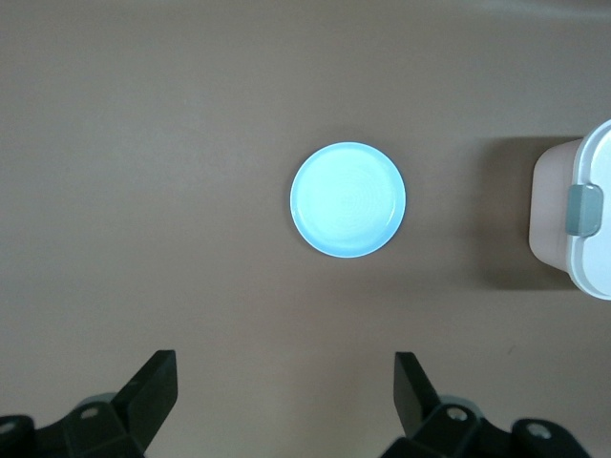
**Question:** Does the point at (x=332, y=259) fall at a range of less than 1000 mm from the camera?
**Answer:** Yes.

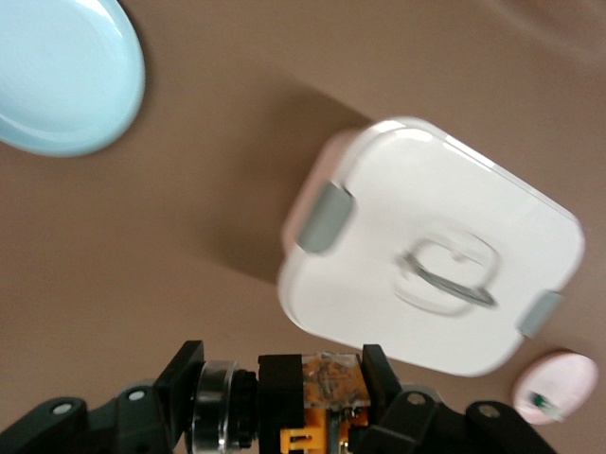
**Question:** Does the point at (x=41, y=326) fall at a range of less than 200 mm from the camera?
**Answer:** No.

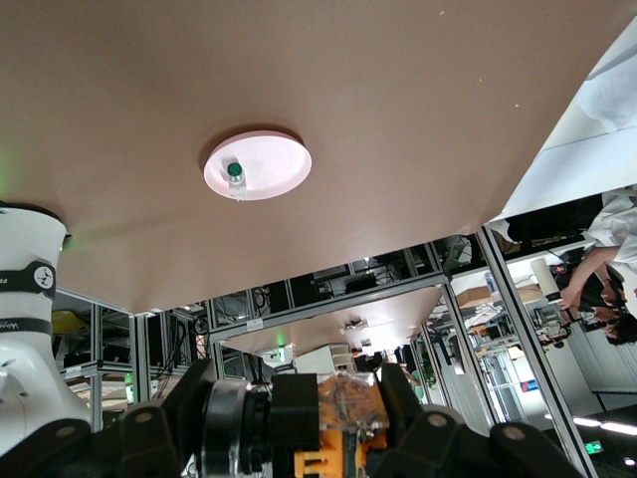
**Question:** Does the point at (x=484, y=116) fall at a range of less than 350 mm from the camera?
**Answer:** No.

